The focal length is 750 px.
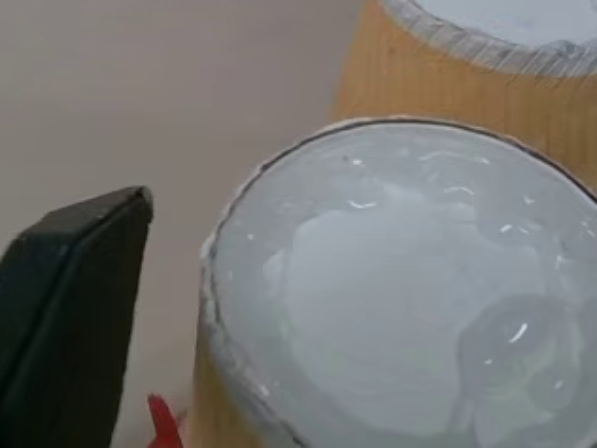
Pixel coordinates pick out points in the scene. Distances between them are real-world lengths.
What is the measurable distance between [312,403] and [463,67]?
72 millimetres

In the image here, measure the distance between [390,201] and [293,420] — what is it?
0.100ft

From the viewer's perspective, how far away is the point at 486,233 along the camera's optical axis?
0.087 meters

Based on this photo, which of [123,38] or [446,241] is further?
[123,38]

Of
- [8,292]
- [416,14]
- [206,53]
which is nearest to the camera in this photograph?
[8,292]

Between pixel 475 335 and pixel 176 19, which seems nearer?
pixel 475 335

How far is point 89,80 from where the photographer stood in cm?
22.8

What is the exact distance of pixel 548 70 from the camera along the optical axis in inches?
4.79

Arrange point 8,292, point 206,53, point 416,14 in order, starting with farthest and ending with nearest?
point 206,53, point 416,14, point 8,292

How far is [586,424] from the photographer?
0.070 metres

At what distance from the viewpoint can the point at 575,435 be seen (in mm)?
70

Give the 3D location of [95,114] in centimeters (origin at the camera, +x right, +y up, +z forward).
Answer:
(-5.9, 3.2, 21.8)

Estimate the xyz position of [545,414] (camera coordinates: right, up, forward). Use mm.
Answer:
(23, -18, 71)

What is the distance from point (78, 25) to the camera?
0.247 meters

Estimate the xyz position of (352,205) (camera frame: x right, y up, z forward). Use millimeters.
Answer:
(7, 2, 89)

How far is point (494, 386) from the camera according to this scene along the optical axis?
7.3 centimetres

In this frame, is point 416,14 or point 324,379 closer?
point 324,379

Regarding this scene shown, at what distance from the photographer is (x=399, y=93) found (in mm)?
133

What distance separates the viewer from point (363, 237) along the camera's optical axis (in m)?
0.086

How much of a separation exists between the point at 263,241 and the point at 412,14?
0.061 meters

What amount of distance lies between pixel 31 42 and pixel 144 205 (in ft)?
0.530
